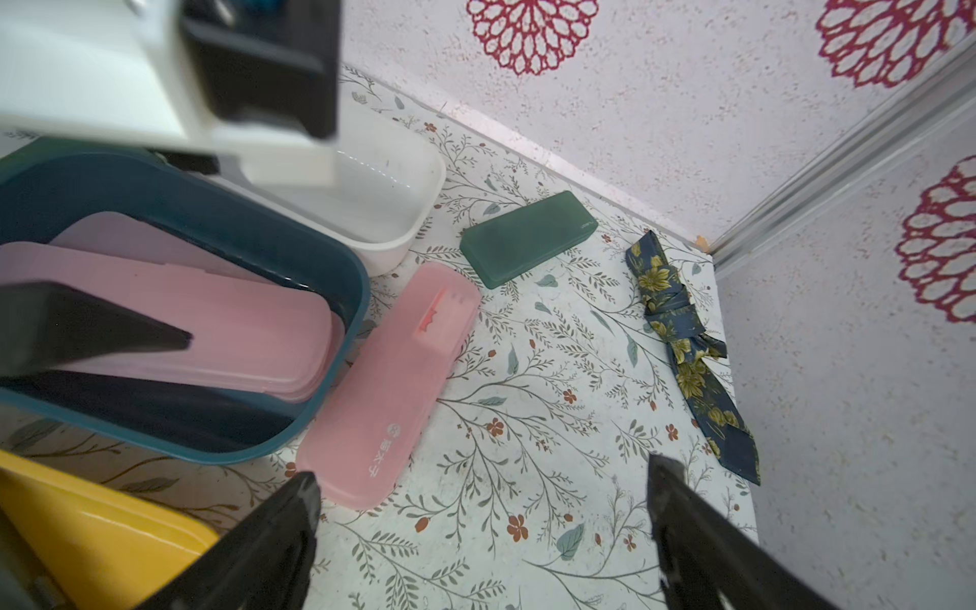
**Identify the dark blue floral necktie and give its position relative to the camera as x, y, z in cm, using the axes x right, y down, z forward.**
(22.8, 1.6, 41.9)

